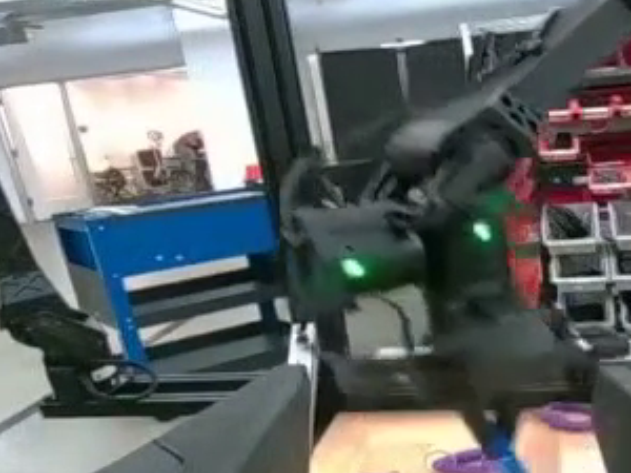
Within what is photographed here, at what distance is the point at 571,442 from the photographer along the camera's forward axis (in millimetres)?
554

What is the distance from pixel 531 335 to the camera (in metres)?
0.426

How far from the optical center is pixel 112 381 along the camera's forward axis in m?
0.718

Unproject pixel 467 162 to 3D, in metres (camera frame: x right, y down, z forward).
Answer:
(0.100, -0.048, 0.440)

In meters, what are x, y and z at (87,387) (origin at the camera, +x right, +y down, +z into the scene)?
(-0.232, 0.157, 0.712)

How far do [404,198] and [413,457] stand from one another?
0.791 ft

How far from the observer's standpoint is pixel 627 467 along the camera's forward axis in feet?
0.253

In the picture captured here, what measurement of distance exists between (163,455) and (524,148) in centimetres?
42.6

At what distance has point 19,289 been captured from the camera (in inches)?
28.73

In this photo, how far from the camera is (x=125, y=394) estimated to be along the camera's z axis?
2.354 feet

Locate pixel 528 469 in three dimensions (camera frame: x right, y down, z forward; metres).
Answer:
(0.171, 0.187, 0.519)

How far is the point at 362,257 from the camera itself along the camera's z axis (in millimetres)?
416

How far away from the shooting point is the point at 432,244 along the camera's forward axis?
1.415 feet

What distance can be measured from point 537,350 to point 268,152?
0.266m

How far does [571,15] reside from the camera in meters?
0.509
